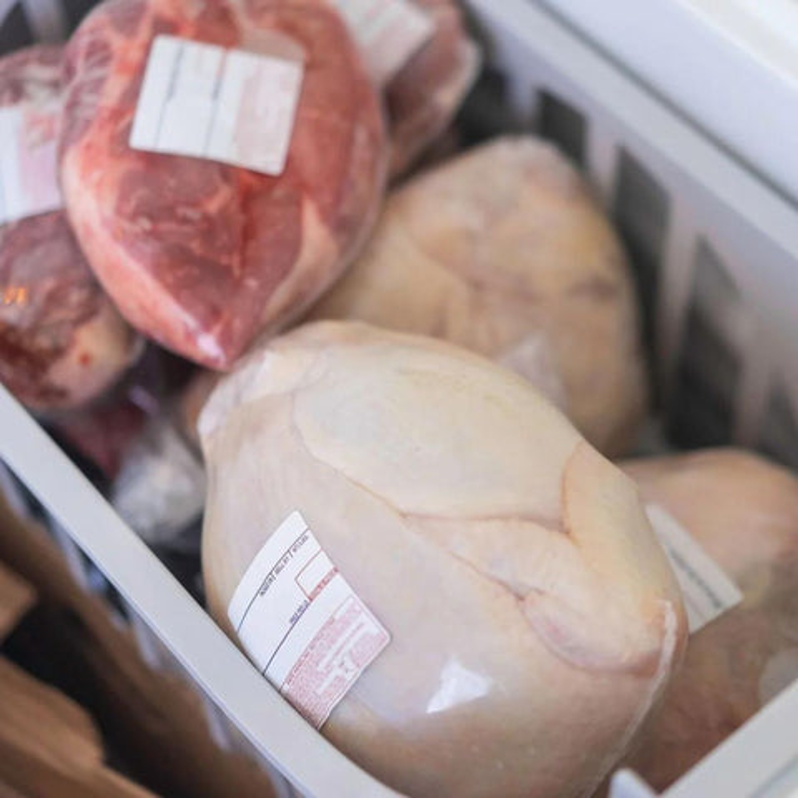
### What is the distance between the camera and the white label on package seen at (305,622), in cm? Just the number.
87.2

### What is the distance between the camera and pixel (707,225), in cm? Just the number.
105.2

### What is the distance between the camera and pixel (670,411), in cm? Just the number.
119.0

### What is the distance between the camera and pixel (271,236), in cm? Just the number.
98.8

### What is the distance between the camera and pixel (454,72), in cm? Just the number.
112.5

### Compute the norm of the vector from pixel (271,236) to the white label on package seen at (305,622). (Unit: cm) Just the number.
20.1

